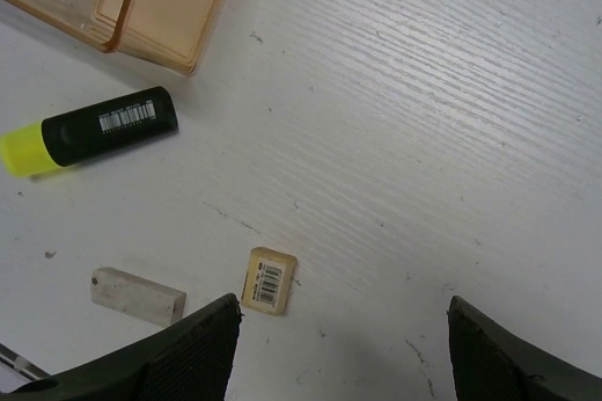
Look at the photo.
Query: Report fingertip-to-grey eraser at (148, 300) range. (Unit: cm)
Result: 15.9
Query: Along the line the hand is pointing, how far ahead of the fingertips does the barcode label at (131, 115) lie? (Unit: cm)
Result: 12.7
Query: how far is the hand from the beige eraser at (266, 285) at the finger tips
(Unit: cm)
Result: 10.1
Query: The barcode label at (131, 115), left or right of the fingertips, and how much? (Unit: cm)
Result: left 11.7
Query: please estimate depth for the yellow-ended highlighter
(Unit: cm)
Result: 24.7
Query: Gripper needs to go left or right to reach the yellow-ended highlighter?
Result: left
